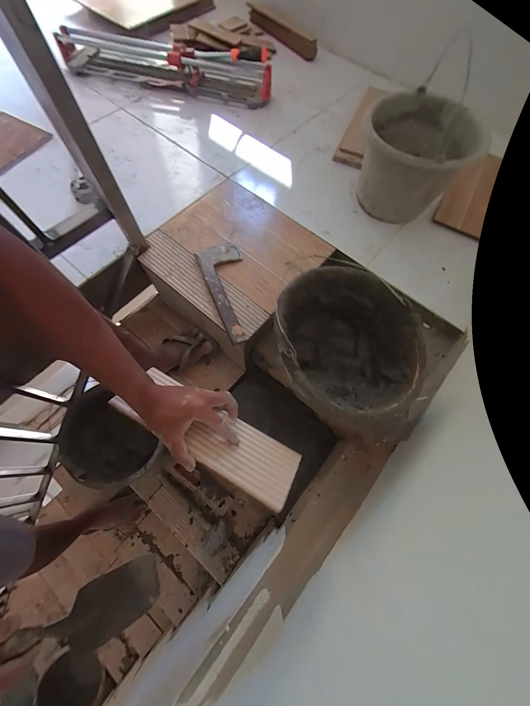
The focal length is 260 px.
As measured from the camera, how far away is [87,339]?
0.31m

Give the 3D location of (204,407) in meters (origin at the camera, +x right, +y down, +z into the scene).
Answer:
(-0.093, 0.083, 0.401)

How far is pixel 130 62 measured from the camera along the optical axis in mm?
1010

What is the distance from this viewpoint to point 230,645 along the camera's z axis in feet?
1.61

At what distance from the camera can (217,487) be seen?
861mm

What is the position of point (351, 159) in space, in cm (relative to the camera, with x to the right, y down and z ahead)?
(27.8, -61.9, 84.0)

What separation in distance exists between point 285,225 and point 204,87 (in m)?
0.70

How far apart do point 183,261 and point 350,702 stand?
0.87 metres

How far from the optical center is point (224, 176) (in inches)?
32.05

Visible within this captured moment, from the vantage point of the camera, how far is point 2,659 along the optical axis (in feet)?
1.11

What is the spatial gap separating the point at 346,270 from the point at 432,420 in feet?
1.10

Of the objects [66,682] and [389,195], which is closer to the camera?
[389,195]

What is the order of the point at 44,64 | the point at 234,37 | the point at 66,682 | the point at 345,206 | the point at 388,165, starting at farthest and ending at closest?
1. the point at 66,682
2. the point at 234,37
3. the point at 345,206
4. the point at 388,165
5. the point at 44,64

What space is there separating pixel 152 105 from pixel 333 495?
1475 millimetres

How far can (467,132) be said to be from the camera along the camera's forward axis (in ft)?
2.29

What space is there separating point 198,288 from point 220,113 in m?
0.74

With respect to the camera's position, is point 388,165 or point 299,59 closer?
point 388,165

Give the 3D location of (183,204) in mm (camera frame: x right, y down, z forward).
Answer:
(-245, -447, 790)

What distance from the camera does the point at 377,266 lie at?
686mm

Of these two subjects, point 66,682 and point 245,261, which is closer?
point 245,261

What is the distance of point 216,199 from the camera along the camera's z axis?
2.453ft

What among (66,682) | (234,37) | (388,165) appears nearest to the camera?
(388,165)

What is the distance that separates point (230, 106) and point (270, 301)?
84.8cm
